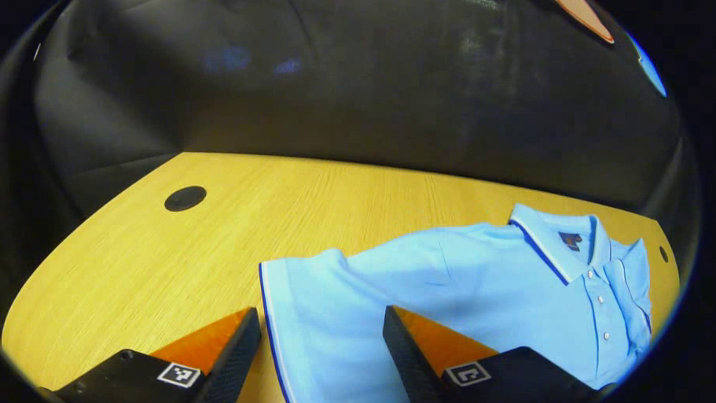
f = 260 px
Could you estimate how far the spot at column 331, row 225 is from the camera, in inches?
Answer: 7.7
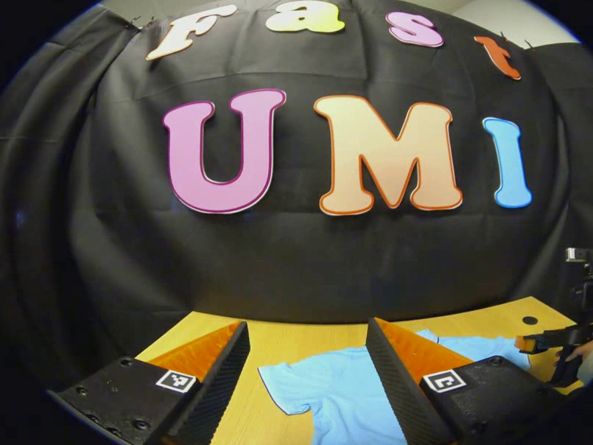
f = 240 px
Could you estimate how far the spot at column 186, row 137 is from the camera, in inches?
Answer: 19.2
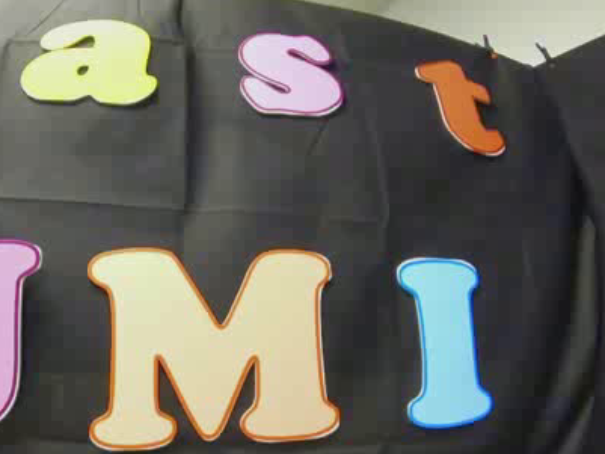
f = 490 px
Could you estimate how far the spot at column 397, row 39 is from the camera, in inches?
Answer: 42.2
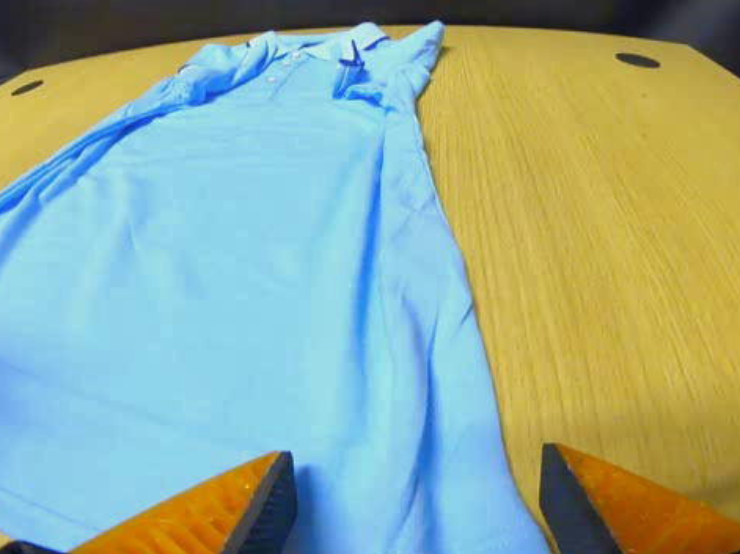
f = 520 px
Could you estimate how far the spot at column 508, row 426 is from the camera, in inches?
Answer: 6.3
